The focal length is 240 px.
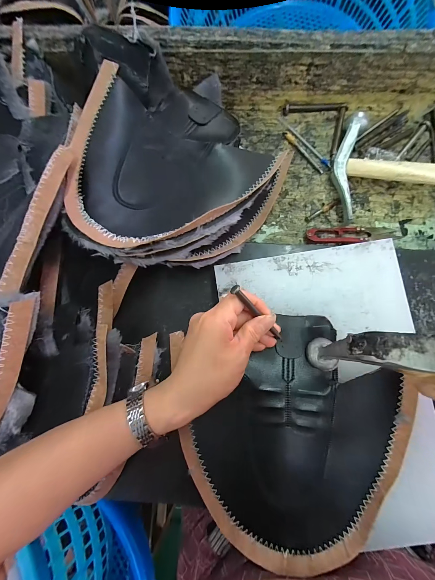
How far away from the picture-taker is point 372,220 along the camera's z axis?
317 millimetres

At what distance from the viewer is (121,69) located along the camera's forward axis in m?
0.299

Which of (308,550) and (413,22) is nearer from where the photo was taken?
(308,550)

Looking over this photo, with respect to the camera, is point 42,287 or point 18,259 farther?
point 42,287

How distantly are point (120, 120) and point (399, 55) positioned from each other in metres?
0.331

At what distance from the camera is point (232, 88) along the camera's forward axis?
338mm

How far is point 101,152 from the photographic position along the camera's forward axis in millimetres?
285

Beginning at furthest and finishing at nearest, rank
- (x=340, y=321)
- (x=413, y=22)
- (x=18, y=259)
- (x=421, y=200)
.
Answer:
(x=413, y=22) → (x=421, y=200) → (x=340, y=321) → (x=18, y=259)

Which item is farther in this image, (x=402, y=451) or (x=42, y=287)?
(x=42, y=287)

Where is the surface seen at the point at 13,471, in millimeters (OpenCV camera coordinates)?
(-149, 134, 175)

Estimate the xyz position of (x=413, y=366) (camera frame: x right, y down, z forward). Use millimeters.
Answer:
(114, 45, 133)

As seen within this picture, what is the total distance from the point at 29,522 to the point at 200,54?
48.8 cm

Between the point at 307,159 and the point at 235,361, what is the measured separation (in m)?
0.301

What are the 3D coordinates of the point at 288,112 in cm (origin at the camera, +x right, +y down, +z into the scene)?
(10.4, -25.5, 34.9)

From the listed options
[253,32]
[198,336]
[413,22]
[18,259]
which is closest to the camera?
[198,336]

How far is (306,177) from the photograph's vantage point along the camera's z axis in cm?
33.4

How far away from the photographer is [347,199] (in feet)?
0.979

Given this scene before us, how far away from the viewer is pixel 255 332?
210mm

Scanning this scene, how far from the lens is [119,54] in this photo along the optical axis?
0.291 meters

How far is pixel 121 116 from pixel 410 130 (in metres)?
0.379

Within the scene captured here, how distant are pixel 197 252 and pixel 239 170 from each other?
0.164 meters

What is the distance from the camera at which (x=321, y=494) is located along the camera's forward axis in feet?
0.722

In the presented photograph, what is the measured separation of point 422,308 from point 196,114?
0.352 m
